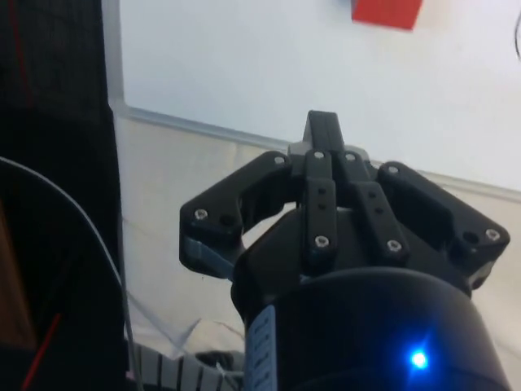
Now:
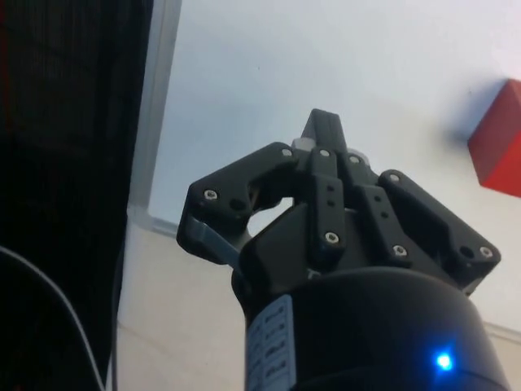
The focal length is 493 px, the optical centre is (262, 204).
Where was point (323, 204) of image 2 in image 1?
moved
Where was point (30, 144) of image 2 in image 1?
[49, 112]
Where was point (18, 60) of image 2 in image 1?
[29, 33]
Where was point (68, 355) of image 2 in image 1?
[99, 286]
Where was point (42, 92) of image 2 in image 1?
[54, 61]
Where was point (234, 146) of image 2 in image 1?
[181, 35]
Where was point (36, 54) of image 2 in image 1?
[44, 25]
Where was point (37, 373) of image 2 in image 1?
[73, 302]
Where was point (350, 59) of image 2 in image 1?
out of view
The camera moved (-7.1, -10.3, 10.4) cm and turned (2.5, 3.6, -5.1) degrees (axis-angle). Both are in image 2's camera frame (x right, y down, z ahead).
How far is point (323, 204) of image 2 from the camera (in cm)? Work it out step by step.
Match in image 1: it moved, so can't triangulate
Depth by eye ≈ 15.9 cm
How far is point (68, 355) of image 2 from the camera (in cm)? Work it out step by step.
Match in image 1: (99, 286)
Lens distortion: small
Corrected for the turn = (99, 286) rotated by (-2.5, -3.6, 5.1) degrees = (55, 294)
Disparity in y = 294 - 355 = -61 px
Pixels from centre = 294 - 204 = 90 px
Depth = (focal length * move down - pixels from centre * move ahead) / disparity = (493 * (-10.3) - 90 * 10.4) / (-61) = (-5077.9 - 936) / (-61) = -6013.9 / (-61) = 98.6 cm
